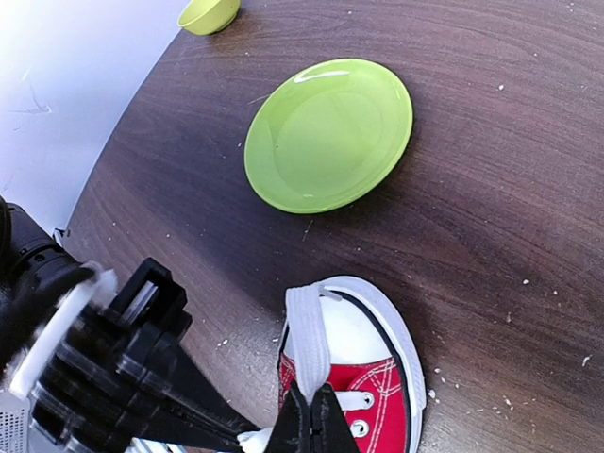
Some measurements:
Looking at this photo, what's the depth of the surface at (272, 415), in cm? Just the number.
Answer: 21.4
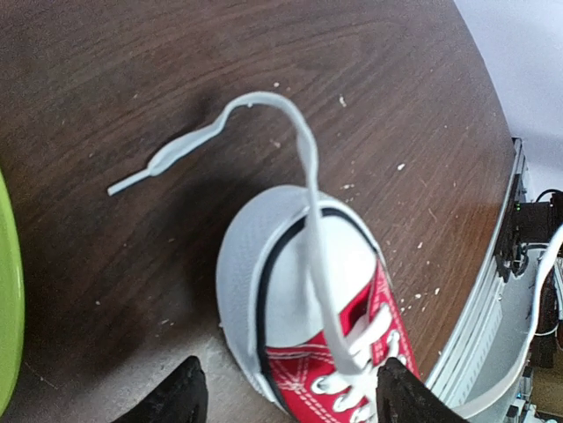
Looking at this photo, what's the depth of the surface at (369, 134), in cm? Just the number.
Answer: 19.0
